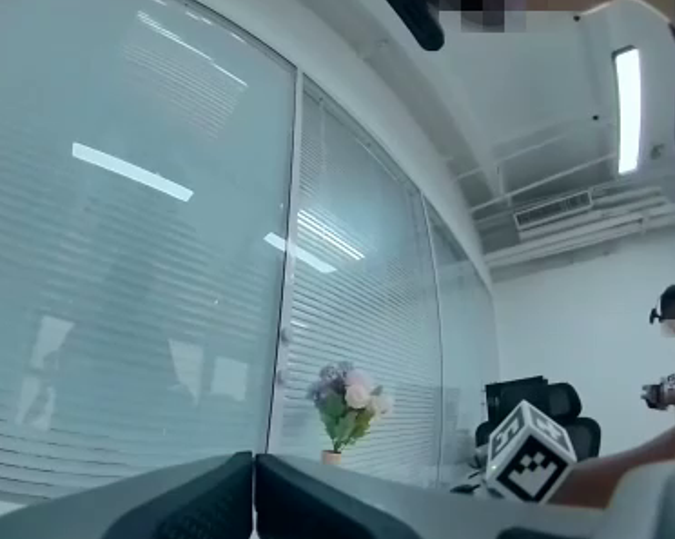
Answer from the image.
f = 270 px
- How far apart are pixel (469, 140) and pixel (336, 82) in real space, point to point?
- 170 cm.
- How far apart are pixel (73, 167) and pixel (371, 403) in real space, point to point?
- 72 cm.
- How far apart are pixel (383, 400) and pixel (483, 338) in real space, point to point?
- 221 cm.
